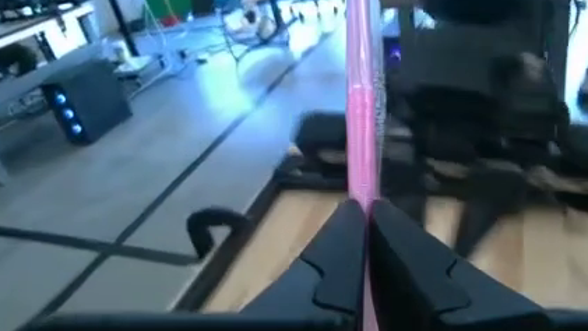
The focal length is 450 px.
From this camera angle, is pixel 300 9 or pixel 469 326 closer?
pixel 469 326

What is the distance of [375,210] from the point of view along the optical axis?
0.322ft

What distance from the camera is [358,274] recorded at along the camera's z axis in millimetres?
69

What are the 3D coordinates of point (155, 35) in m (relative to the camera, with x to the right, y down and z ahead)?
(-1.502, -1.422, 4.981)

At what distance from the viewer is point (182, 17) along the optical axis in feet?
16.344

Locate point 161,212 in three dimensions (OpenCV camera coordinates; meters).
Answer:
(-0.687, 0.245, 2.423)

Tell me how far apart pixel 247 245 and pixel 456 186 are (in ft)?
1.464

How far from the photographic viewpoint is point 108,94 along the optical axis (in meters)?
3.531

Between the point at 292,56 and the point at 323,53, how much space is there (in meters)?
0.299

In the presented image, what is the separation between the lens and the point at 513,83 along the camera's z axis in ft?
0.713

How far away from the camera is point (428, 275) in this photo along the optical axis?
0.067m

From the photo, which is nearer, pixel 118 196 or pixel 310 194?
pixel 310 194

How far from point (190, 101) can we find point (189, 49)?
1.312m

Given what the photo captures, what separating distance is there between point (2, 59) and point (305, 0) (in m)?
2.673

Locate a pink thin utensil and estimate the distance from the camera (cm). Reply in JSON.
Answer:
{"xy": [359, 71], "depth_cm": 11.5}

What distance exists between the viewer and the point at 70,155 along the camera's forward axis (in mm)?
3348

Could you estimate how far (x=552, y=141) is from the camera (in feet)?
0.739

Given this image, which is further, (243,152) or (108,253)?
(243,152)
